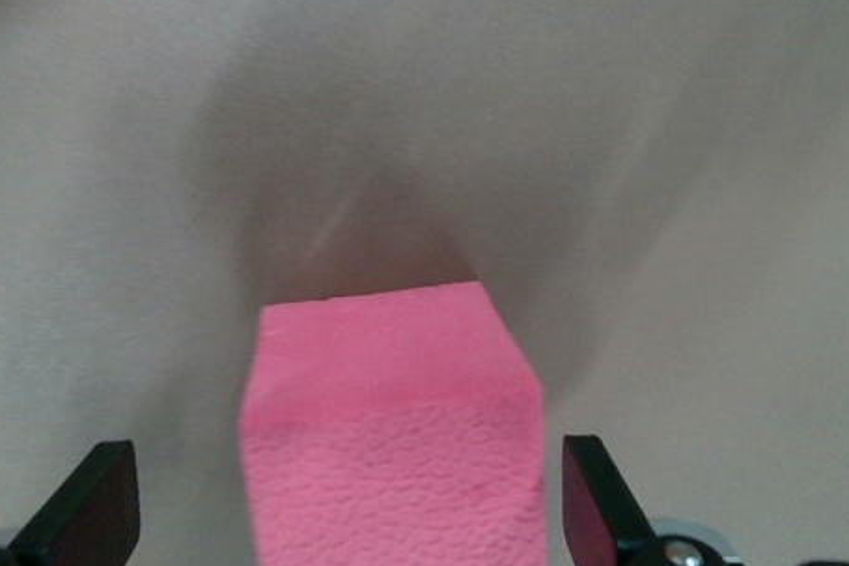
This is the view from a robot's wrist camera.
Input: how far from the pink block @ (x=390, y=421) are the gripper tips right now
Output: Around 3.3 cm to the pink block @ (x=390, y=421).
